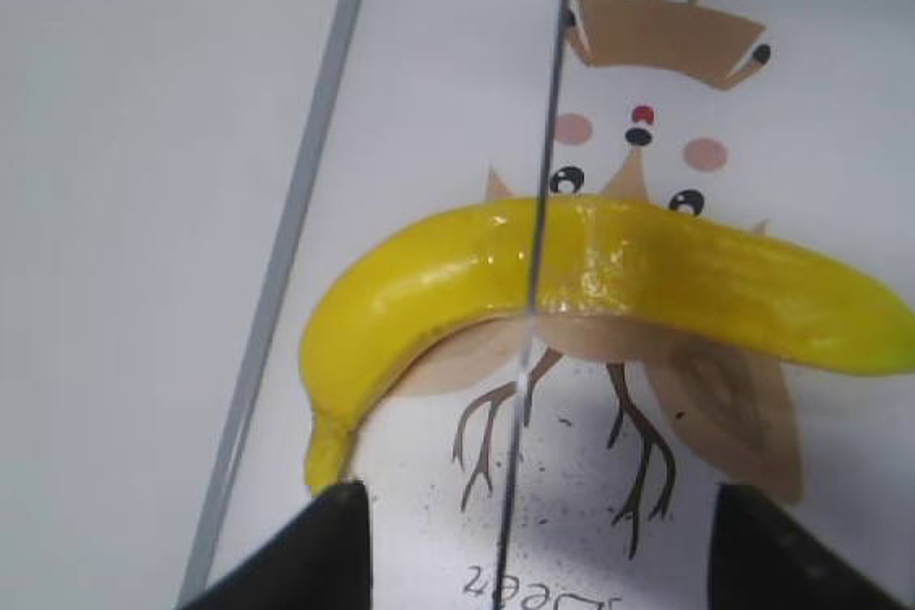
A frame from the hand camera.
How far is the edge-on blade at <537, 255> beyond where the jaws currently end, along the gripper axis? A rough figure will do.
about 11 cm
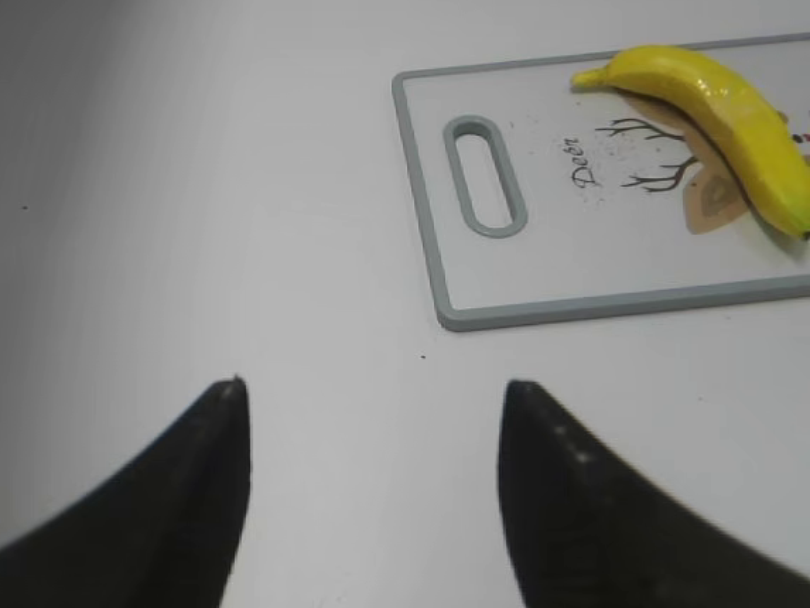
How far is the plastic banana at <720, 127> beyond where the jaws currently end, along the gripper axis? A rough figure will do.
about 35 cm
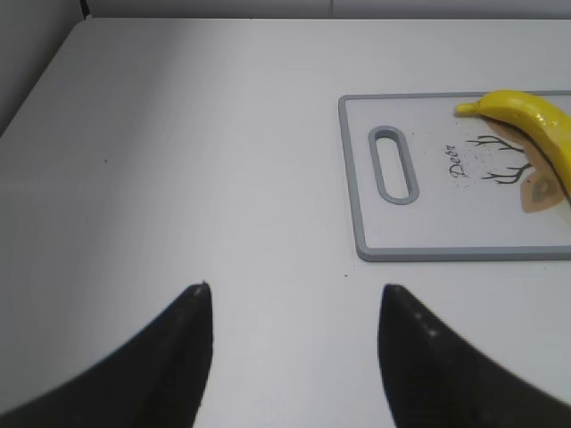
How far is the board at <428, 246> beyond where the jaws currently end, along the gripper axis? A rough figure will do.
about 25 cm
